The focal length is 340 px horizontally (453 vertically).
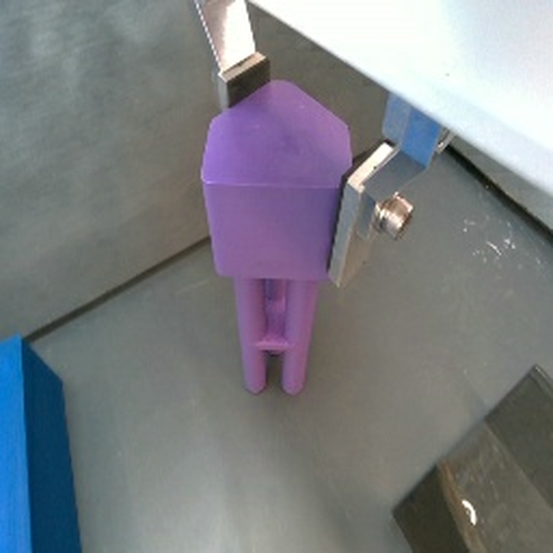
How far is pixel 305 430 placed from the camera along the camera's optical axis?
0.224 metres

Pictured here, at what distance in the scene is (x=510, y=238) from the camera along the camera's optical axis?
0.961ft

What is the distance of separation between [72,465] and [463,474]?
0.246 metres

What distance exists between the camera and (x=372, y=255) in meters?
0.291

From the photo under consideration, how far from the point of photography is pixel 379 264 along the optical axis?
0.939 feet

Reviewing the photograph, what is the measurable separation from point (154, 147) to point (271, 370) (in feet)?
0.544

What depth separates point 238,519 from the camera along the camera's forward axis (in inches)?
7.92

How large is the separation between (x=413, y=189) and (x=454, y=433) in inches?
7.08

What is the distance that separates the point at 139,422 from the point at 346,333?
0.512 feet

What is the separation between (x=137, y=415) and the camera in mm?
234

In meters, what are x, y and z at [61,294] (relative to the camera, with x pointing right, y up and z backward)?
(-0.165, -0.009, -0.265)

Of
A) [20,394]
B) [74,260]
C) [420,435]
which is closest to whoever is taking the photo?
[20,394]

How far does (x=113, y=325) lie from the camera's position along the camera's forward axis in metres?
0.269

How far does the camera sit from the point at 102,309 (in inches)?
10.88

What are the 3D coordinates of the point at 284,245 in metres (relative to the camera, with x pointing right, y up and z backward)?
(0.006, 0.012, -0.156)

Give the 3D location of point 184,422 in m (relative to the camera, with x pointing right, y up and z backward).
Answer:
(-0.058, -0.073, -0.230)

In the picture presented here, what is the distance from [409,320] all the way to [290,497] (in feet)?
0.435

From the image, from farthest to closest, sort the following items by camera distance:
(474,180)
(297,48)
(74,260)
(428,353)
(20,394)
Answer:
(474,180) → (297,48) → (74,260) → (428,353) → (20,394)

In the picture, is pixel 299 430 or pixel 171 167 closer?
pixel 299 430

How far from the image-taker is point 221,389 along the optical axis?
0.240 m

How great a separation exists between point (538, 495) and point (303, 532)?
13.7 cm

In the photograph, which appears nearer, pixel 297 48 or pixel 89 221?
pixel 89 221
